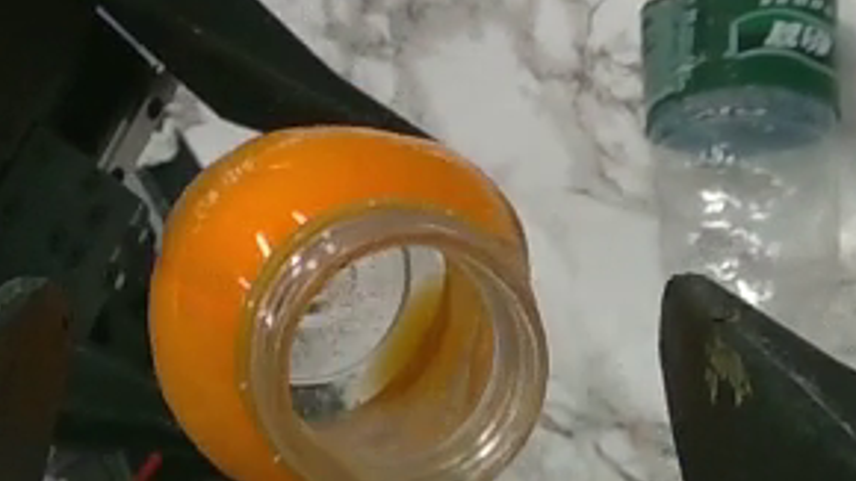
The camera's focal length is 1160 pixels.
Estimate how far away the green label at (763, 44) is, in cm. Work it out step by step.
Real size ~ 7.1 cm
Edges: (644, 56), (835, 38)
Apparent size = sqrt((835 - 644)**2 + (56 - 38)**2) = 192 px
Distance = focal length * real size / apparent size = 1160 * 7.1 / 192 = 42.9 cm
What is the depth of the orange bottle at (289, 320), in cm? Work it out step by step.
Real size ~ 5.9 cm
Edges: (152, 320), (538, 320)
Apparent size = 538 - 152 = 386 px
Distance = focal length * real size / apparent size = 1160 * 5.9 / 386 = 17.7 cm
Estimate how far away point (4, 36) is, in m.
0.227
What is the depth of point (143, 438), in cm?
24.0
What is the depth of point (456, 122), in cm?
57.5
